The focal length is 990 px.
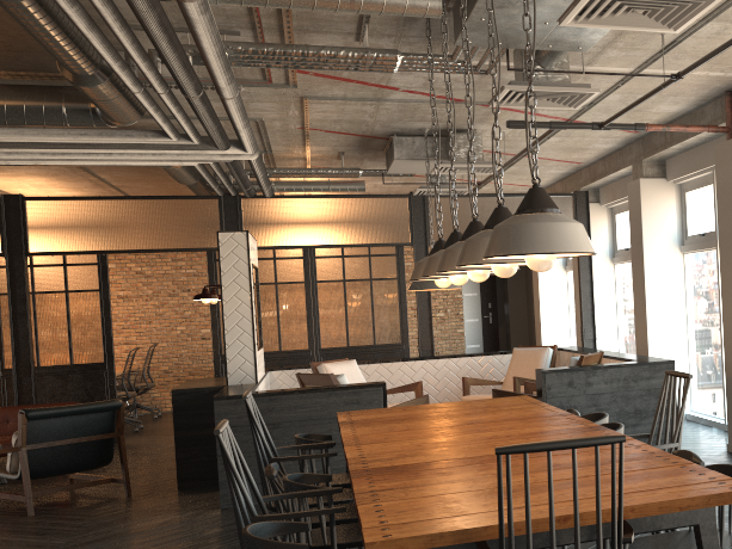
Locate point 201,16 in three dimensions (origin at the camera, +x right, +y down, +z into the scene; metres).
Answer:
(-0.65, -1.10, 4.91)

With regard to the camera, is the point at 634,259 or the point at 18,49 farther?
the point at 634,259

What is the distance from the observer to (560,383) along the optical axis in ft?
27.1

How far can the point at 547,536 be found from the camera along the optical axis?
122 inches

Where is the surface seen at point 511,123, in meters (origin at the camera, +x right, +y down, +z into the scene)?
(1.05, -1.17, 7.84)

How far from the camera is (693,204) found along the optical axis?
407 inches

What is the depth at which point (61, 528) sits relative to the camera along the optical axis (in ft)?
26.6

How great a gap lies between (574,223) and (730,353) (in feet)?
17.9

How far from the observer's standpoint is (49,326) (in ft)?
43.7

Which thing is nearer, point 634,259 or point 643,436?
point 643,436

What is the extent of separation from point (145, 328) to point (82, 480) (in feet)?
22.1

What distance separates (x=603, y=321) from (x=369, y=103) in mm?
5720

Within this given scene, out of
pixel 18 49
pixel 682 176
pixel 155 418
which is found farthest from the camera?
pixel 155 418

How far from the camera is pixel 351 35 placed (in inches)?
263

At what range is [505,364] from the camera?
38.4ft

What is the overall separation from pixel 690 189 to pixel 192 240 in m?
5.45

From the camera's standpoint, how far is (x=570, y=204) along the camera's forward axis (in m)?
12.6

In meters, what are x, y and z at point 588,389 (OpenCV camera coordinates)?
(1.74, 0.95, 8.26)

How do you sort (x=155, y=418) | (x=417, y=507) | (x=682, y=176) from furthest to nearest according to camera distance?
(x=155, y=418) → (x=682, y=176) → (x=417, y=507)

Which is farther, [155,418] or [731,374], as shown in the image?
[155,418]

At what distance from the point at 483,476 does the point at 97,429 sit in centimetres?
601

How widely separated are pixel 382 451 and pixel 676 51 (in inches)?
148

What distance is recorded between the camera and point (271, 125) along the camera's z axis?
10.0 m
